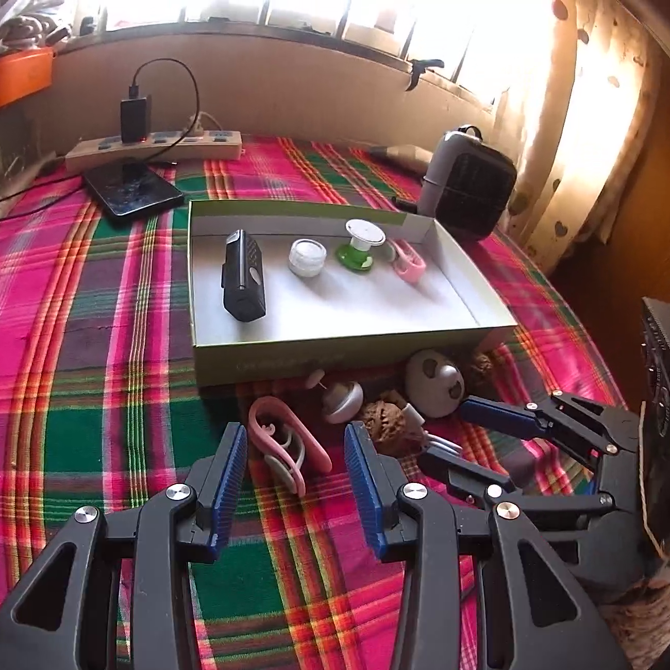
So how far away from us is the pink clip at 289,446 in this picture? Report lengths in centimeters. Approximately 15.7 cm.
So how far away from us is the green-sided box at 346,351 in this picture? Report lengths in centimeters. Approximately 17.4 cm.
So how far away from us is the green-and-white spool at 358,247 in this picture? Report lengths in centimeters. Approximately 24.8 cm.
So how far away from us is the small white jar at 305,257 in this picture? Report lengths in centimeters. Approximately 22.7 cm.
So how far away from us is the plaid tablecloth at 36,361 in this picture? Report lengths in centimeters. Approximately 15.2 cm.
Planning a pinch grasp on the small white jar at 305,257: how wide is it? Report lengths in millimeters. Approximately 27 mm.
